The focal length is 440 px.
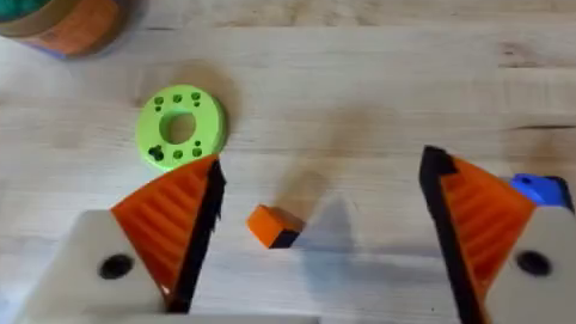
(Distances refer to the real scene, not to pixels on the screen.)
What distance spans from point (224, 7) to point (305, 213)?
0.818 feet

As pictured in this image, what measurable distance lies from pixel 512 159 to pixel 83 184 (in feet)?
1.409

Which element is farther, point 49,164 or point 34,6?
point 49,164

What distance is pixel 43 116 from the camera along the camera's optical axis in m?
0.503

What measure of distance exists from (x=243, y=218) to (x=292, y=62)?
169 mm

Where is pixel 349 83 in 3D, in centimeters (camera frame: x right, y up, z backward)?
(6.3, 8.0, -44.1)

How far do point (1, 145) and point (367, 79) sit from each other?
1.341 feet

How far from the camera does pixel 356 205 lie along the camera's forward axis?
412 mm

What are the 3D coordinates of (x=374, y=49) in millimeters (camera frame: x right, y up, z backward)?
(89, 116, -444)

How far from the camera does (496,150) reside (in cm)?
39.7

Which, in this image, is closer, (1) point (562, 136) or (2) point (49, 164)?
(1) point (562, 136)

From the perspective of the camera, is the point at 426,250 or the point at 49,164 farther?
the point at 49,164

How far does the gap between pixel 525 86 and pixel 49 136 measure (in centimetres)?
49.8

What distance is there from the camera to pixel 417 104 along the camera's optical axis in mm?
422

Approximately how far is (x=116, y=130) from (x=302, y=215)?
0.734ft

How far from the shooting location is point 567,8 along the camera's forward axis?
1.354 feet

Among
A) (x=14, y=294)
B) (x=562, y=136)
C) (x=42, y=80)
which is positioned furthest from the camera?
(x=42, y=80)

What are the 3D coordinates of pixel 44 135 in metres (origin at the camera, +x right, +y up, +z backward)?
(-0.267, 0.029, -0.497)

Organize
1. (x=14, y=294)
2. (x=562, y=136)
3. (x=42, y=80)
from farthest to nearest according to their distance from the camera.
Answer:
(x=42, y=80) > (x=14, y=294) > (x=562, y=136)

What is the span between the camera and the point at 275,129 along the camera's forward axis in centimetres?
44.5

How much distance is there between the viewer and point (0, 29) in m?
0.419

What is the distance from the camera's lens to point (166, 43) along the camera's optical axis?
1.623 feet

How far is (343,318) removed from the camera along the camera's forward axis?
0.392 meters
